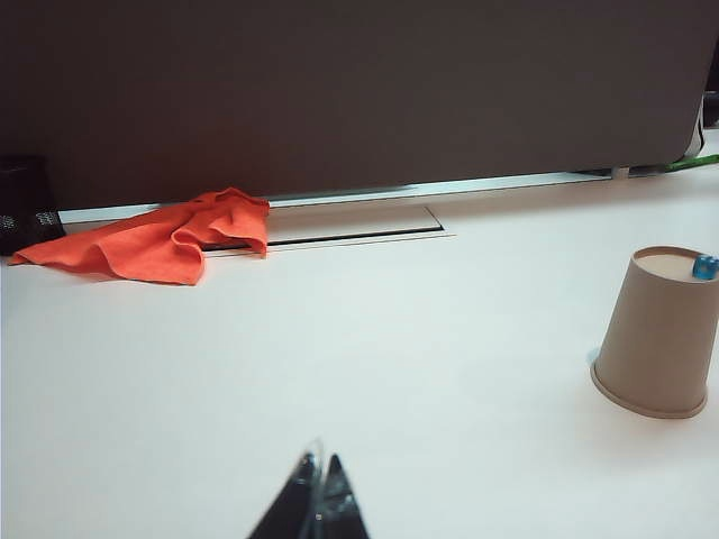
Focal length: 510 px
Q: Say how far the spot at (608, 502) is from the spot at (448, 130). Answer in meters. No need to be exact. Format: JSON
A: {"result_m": 0.52}
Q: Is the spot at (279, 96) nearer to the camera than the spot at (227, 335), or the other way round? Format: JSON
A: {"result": "spot at (227, 335)"}
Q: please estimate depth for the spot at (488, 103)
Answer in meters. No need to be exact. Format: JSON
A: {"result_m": 0.67}
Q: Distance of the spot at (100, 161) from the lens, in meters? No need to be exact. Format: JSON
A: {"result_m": 0.64}
